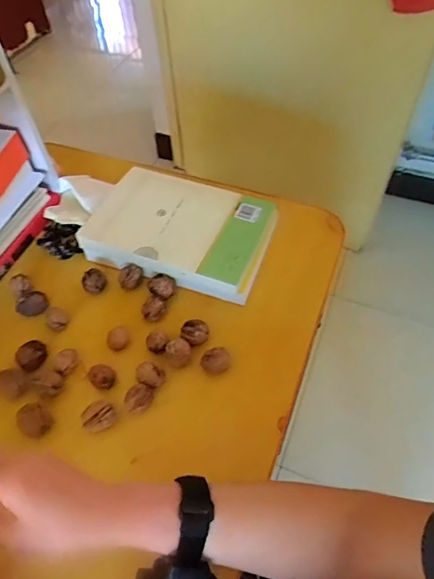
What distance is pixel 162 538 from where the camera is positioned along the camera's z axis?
0.329 m

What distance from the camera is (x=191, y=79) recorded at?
1.544 meters

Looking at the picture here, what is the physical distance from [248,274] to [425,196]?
1.657 meters

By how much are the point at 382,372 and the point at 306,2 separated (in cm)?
117.3

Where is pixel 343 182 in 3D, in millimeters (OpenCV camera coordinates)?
(485, -411, 1634)

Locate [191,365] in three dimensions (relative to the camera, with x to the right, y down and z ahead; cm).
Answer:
(-3.1, 9.2, 52.0)

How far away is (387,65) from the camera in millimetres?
1125

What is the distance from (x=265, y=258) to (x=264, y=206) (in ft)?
0.275

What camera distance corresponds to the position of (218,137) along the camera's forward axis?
67.81 inches

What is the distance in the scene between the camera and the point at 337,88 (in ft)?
4.327

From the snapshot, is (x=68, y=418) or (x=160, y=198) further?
(x=160, y=198)

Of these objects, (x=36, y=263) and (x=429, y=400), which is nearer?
(x=36, y=263)

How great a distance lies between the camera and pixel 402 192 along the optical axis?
1.873 metres

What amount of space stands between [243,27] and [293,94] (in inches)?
10.31

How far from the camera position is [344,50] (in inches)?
46.78

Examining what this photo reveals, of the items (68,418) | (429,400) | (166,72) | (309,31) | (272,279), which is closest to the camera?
(68,418)

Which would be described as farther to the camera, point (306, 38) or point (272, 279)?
point (306, 38)

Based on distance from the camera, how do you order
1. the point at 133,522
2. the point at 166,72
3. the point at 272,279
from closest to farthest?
1. the point at 133,522
2. the point at 272,279
3. the point at 166,72

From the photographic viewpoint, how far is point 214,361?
0.495 metres

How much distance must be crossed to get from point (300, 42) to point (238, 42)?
22.1 cm

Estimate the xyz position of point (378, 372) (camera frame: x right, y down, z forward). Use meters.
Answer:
(0.565, 0.291, 1.490)

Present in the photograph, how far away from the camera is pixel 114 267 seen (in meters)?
0.607

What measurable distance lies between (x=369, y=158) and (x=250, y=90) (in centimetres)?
48.1
